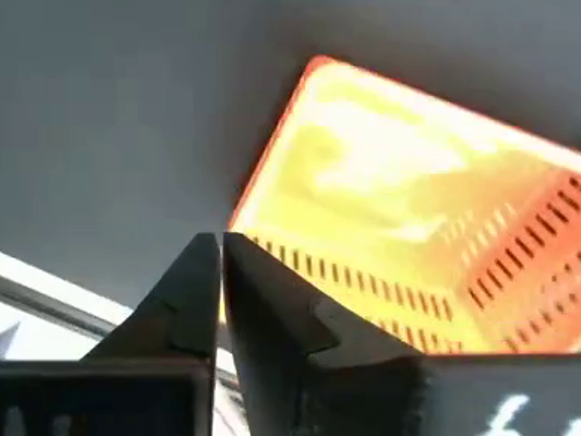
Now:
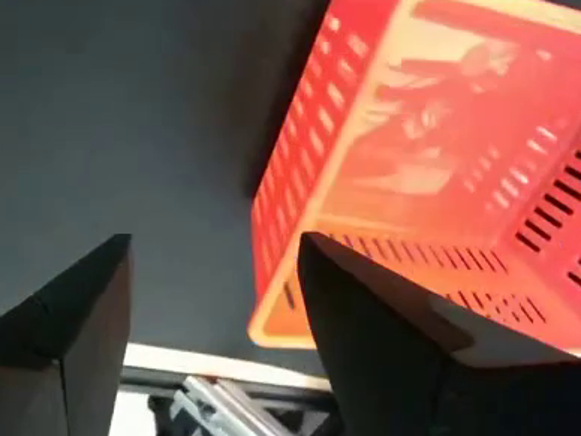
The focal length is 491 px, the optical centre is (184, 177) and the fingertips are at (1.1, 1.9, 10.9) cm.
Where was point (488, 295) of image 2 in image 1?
[417, 330]
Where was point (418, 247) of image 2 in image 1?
[364, 277]
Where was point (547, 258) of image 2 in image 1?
[487, 315]
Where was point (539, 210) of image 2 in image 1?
[489, 271]
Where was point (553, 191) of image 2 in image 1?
[503, 256]
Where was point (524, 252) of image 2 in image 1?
[471, 306]
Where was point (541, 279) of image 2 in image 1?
[479, 332]
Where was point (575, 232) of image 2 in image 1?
[511, 298]
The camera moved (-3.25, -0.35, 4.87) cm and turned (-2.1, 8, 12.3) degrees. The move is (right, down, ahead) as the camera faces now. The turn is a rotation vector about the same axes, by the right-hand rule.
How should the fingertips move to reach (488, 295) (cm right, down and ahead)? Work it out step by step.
Match in image 1: (417, 330)
Lens distortion: small
Corrected for the turn = (417, 330) rotated by (2.1, -8, -12.3) degrees = (360, 260)
Disparity in x = 360 - 488 = -128 px
Pixels from centre = 360 - 184 = 176 px
Depth = (focal length · move right - pixels from centre · move ahead) / disparity = (491 · (-3.25) - 176 · 4.87) / (-128) = (-1595.75 - 857.12) / (-128) = -2452.87 / (-128) = 19.2 cm
Right of the camera ≈ 12.1 cm
Down from the camera ≈ 4.7 cm
From the fingertips = (right, down, depth) - fingertips = (12.1, 4.7, 19.2) - (1.1, 1.9, 10.9) = (11.0, 2.8, 8.3) cm
Between the fingers? no
